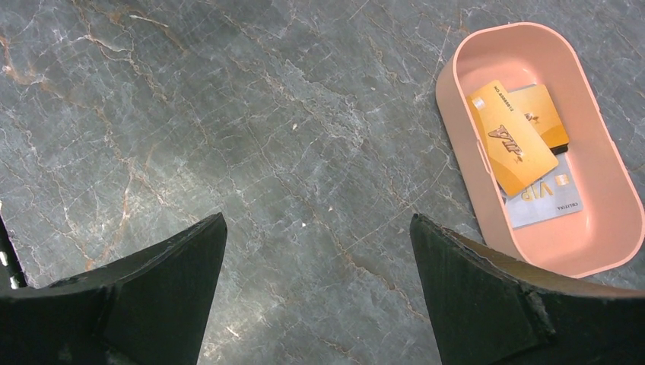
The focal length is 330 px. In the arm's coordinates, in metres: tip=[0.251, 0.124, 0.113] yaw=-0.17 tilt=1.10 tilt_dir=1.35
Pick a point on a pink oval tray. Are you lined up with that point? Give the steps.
Pink oval tray: pixel (581, 243)
Where the gripper would land if lowered straight down: (306, 234)
Error right in the picture ~ 0.218 m
Error up in the picture ~ -0.007 m
Picture right, in the arm's axes = (cos(yaw), sin(yaw)) = (cos(-0.17), sin(-0.17)) = (0.986, -0.169)
Picture up, in the arm's axes = (-sin(yaw), cos(yaw)) = (0.169, 0.986)
Move = error right * picture right + error up * picture up = 0.218 * (0.986, -0.169) + (-0.007) * (0.169, 0.986) = (0.214, -0.044) m
Target = tip + move = (0.251, 0.124) + (0.214, -0.044) = (0.465, 0.080) m
Distance to move = sqrt(0.214**2 + (-0.044)**2) = 0.218 m
Lined up (within 0.02 m)? 0.218 >= 0.02, so no
